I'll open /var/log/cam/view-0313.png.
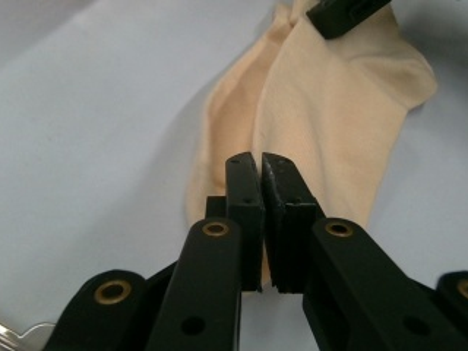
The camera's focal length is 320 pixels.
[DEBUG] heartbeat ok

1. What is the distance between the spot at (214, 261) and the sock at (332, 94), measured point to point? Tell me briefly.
Roughly 13.7cm.
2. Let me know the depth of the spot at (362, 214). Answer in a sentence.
That's 14.4cm.
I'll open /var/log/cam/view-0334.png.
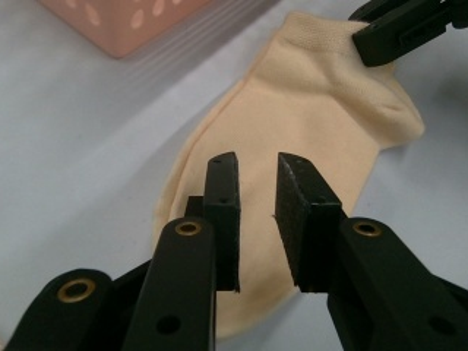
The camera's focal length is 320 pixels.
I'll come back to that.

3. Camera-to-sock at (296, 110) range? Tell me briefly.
About 17.4cm.
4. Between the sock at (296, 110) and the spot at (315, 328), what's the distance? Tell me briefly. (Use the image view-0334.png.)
Around 10.7cm, point to point.
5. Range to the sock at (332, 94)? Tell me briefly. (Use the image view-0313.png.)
About 17.2cm.
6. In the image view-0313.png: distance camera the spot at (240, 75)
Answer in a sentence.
I'd estimate 15.6cm.
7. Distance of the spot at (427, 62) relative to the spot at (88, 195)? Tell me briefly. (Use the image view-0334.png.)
Close to 25.3cm.
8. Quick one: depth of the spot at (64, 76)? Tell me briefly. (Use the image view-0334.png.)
Approximately 15.1cm.
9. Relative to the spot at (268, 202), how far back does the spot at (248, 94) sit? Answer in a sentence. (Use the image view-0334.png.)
The spot at (248, 94) is farther by 3.1cm.
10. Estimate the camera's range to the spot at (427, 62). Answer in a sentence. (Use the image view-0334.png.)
The camera is 24.2cm from the spot at (427, 62).
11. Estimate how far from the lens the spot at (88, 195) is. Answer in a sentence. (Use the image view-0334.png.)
That's 13.0cm.
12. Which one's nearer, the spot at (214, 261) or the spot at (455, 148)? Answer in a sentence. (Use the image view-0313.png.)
The spot at (214, 261) is the nearer one.
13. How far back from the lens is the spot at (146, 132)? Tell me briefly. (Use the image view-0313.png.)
Estimated at 14.1cm.
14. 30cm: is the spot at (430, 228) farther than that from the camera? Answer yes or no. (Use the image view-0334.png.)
no
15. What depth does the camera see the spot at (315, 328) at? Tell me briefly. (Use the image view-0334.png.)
Roughly 13.1cm.
